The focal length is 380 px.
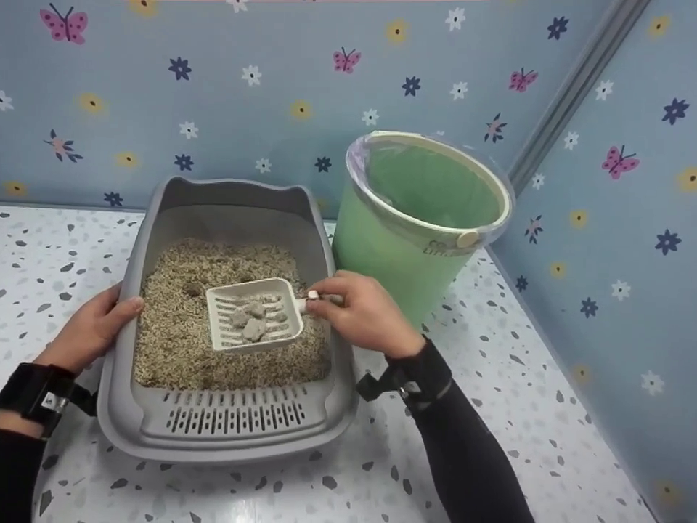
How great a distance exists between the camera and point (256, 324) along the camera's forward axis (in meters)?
0.485

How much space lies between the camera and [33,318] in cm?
56.7

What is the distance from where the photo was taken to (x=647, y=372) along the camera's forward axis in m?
0.694

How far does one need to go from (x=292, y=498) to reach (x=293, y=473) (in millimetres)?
30

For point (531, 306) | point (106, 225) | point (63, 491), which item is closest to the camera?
point (63, 491)

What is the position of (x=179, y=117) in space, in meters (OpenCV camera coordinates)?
(-0.324, -0.277, 0.713)

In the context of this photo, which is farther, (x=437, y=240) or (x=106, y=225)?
(x=106, y=225)

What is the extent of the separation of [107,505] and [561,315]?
875mm

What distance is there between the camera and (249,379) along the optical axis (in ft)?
1.871

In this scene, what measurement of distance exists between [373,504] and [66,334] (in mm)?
456

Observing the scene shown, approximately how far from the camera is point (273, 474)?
507 mm

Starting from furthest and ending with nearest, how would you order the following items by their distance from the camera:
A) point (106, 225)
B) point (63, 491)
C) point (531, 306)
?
point (531, 306), point (106, 225), point (63, 491)

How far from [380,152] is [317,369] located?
390 millimetres

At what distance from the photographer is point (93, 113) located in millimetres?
673

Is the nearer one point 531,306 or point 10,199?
point 10,199

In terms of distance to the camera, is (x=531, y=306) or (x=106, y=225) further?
(x=531, y=306)

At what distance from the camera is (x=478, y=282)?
89.6cm

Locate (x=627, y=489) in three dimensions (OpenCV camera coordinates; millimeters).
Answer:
(435, 358, 632)

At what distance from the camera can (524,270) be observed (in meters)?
0.965

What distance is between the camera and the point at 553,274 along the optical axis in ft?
2.901

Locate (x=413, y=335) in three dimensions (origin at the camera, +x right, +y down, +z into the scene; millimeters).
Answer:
(75, 86, 452)

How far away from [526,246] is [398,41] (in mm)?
556

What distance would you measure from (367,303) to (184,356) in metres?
0.307
